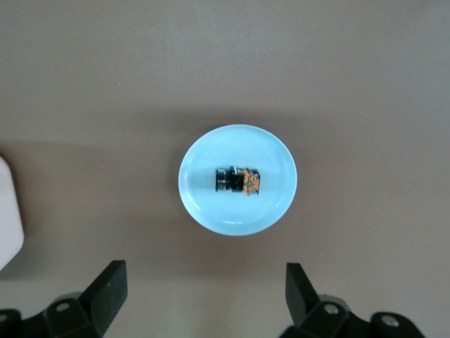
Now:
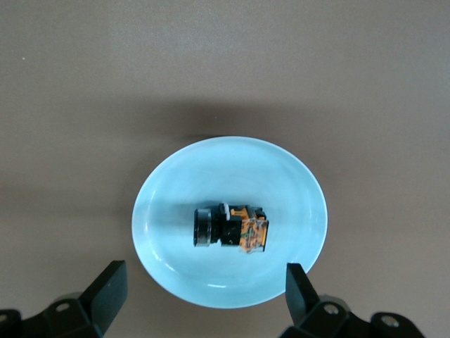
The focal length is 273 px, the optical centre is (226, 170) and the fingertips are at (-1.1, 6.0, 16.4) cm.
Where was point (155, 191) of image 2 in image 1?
[191, 159]
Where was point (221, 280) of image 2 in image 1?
[232, 217]
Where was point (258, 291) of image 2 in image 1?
[255, 225]
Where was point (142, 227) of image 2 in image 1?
[184, 182]
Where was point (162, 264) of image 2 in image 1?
[195, 206]
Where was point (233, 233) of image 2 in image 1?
[239, 182]
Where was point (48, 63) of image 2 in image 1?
[132, 85]
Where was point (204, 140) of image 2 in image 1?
[222, 127]
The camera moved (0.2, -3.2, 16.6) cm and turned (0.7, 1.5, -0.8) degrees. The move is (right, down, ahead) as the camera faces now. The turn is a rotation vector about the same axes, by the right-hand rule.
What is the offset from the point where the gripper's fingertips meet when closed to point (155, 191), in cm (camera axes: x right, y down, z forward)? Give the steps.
Match in image 1: (191, 159)
Lens distortion: small
With the camera's turn undone = (191, 159) rotated by (-0.7, -1.5, 0.8) degrees = (184, 162)
Disparity in x = 184 − 155 = 29 px
Pixels from centre = 184 − 226 = -42 px
Depth = (focal length × move right − pixels from centre × move ahead) ÷ disparity = (273 × 0.2 − (-42) × 16.6) ÷ 29 = (54.6 − (-697.2)) ÷ 29 = 751.8 ÷ 29 = 25.9 cm
Right of the camera = (x − centre x) × depth ÷ focal length = (155 − 226) × 25.9 ÷ 273 = -6.7 cm
Down from the camera = (y − centre y) × depth ÷ focal length = (191 − 170) × 25.9 ÷ 273 = 2.0 cm
Offset = (right, down, depth) − fingertips = (-6.7, 2.0, 25.9) − (-1.1, 6.0, 16.4) = (-5.6, -4.0, 9.5) cm
If I closed now, would that point be between the fingertips? no
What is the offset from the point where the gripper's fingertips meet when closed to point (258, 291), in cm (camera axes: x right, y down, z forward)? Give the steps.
Match in image 1: (255, 225)
Lens distortion: small
With the camera's turn undone = (255, 225) rotated by (-0.7, -1.5, 0.8) degrees = (247, 229)
Disparity in y = 229 − 291 = -62 px
Pixels from centre = 229 − 170 = 59 px
Depth = (focal length × move down − pixels from centre × move ahead) ÷ disparity = (273 × (-3.2) − 59 × 16.6) ÷ (-62) = (-873.6 − 979.4) ÷ (-62) = -1853 ÷ (-62) = 29.9 cm
Right of the camera = (x − centre x) × depth ÷ focal length = (258 − 226) × 29.9 ÷ 273 = 3.5 cm
Down from the camera = (y − centre y) × depth ÷ focal length = (291 − 170) × 29.9 ÷ 273 = 13.3 cm
Offset = (right, down, depth) − fingertips = (3.5, 13.3, 29.9) − (-1.1, 6.0, 16.4) = (4.6, 7.3, 13.5) cm
If I closed now, would that point be between the fingertips? no
